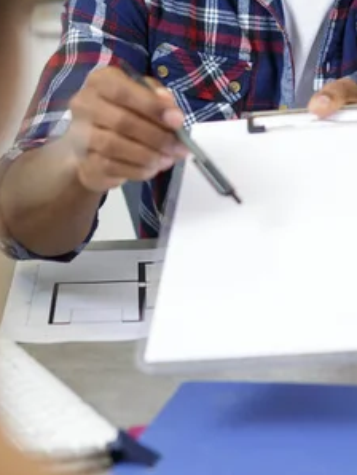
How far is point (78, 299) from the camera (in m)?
1.52
